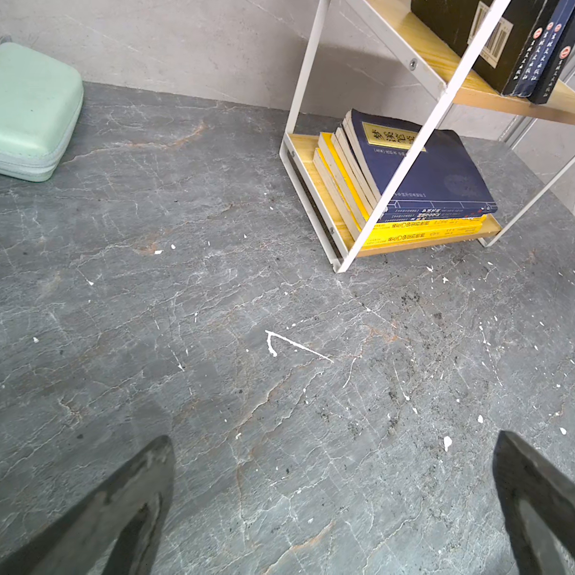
Camera's-eye view: which sideways move, right or left, would carry the gripper clear of the blue book at pixel 443,190? Left.
Leaving out the nearer of the larger black book at pixel 504,58 and the blue book at pixel 443,190 to the camera, is the larger black book at pixel 504,58 the one left? No.
To focus on the blue book at pixel 443,190 instead of the larger black book at pixel 504,58, should a photographer set the lens nearer or farther? Farther.
If this photo were flipped vertically, would the blue book at pixel 443,190 appear on the left or right side of the gripper? Right.
